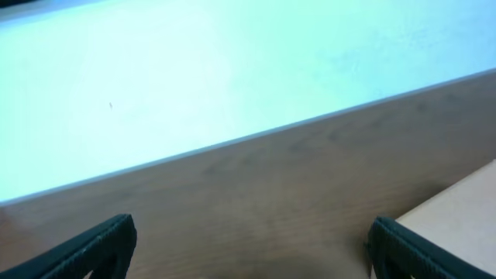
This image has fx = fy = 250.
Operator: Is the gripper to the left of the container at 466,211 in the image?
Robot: yep
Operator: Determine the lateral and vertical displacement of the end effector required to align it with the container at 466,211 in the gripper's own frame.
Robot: right: 22.7 cm and down: 10.9 cm
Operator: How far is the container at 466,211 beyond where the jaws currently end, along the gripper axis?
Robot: 13.0 cm
